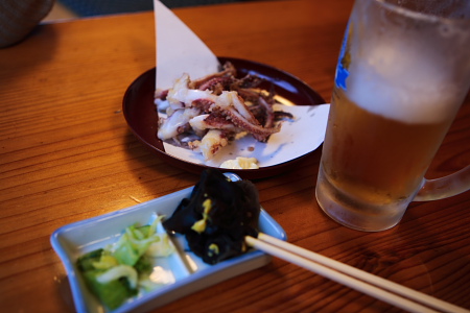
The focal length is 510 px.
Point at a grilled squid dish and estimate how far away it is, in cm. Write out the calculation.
Location: (216, 112)
Edges: (160, 118), (287, 114)
Apparent span = √((287 − 160)² + (118 − 114)²) = 127 px
True span ≈ 11.8 cm
Depth = focal length × true span / apparent span = 510 × 11.8 / 127 = 47.4 cm
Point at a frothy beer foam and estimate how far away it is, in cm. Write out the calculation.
Location: (401, 87)
Edges: (350, 71), (459, 102)
Apparent span = √((459 − 350)² + (102 − 71)²) = 113 px
True span ≈ 7.3 cm
Depth = focal length × true span / apparent span = 510 × 7.3 / 113 = 32.9 cm
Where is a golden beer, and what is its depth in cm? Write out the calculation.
Location: (377, 152)
Edges: (325, 143), (430, 161)
Apparent span = √((430 − 325)² + (161 − 143)²) = 107 px
True span ≈ 7.6 cm
Depth = focal length × true span / apparent span = 510 × 7.6 / 107 = 36.2 cm
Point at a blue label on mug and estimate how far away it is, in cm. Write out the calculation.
Location: (343, 63)
Edges: (339, 87), (348, 23)
Apparent span = √((348 − 339)² + (87 − 23)²) = 65 px
True span ≈ 4.5 cm
Depth = focal length × true span / apparent span = 510 × 4.5 / 65 = 35.3 cm
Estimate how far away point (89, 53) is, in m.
0.63
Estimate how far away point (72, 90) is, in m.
0.55
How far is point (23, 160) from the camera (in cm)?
43.3
